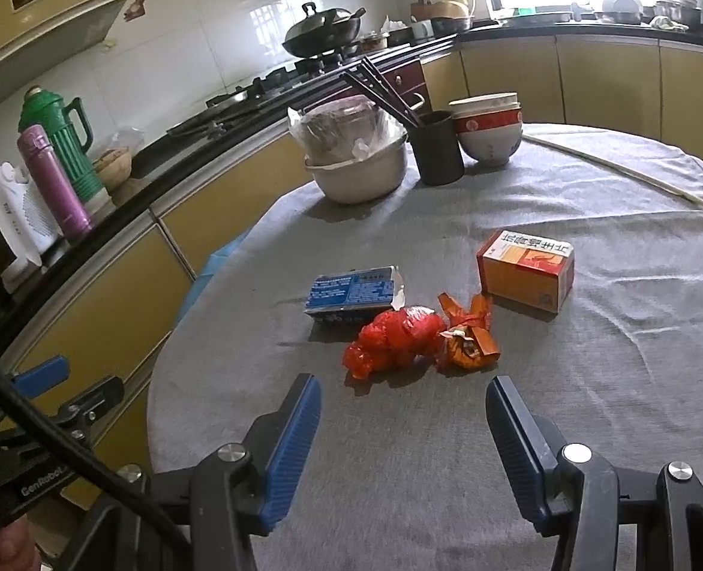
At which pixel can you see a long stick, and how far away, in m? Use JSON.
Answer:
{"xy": [653, 182], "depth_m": 0.379}

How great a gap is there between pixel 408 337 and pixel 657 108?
4.829ft

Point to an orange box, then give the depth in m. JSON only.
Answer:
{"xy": [526, 268], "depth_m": 0.291}

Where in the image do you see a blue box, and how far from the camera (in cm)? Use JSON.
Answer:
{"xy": [354, 296], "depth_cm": 35.5}

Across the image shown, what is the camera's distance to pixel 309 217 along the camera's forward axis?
2.036 ft

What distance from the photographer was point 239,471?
77mm

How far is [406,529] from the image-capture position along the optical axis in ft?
0.68

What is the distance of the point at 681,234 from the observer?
0.29m

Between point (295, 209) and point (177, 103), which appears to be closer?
point (295, 209)

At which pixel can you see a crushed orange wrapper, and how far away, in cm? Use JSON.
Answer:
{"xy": [468, 337], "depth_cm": 28.9}

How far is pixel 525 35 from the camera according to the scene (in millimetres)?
1105

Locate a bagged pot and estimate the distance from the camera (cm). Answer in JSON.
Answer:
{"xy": [342, 129], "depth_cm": 51.3}

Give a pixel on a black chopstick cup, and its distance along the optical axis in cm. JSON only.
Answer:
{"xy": [441, 149], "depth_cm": 52.3}

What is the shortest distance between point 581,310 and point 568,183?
0.26 metres

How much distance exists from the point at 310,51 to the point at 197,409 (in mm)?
1249

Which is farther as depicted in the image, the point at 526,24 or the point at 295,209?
the point at 526,24

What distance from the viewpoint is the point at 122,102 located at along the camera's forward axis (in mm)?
922

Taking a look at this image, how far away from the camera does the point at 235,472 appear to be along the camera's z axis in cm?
7.6

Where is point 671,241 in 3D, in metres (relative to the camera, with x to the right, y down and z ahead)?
(0.354, -0.050, 0.296)

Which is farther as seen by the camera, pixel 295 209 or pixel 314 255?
pixel 295 209

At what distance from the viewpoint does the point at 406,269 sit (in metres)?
0.42

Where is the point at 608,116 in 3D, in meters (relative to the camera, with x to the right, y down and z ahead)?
(0.998, -0.684, 1.090)

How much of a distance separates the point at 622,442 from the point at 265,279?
1.515ft
